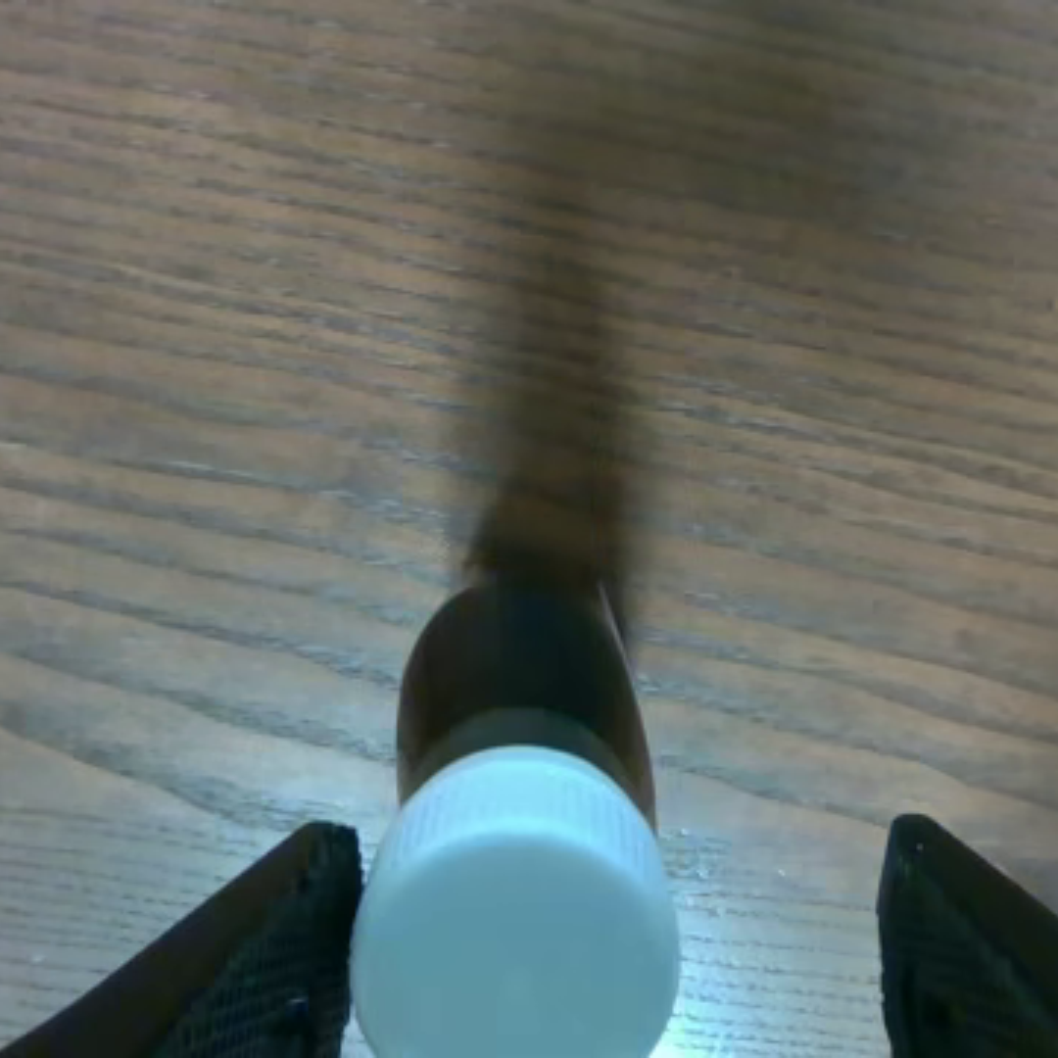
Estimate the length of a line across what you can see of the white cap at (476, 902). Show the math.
Actual size: about 2.7 cm
Edge pixels: (362, 902), (668, 902)
Size in pixels = 668 - 362 = 306 px
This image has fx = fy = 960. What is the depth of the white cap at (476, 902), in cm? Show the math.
Depth = focal length * actual size / size in pixels = 960 * 2.7 / 306 = 8.5 cm
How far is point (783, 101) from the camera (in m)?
0.183
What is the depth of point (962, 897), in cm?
7.5
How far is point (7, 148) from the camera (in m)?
0.179
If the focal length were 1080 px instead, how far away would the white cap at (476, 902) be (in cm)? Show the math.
Depth = focal length * actual size / size in pixels = 1080 * 2.7 / 306 = 9.5 cm
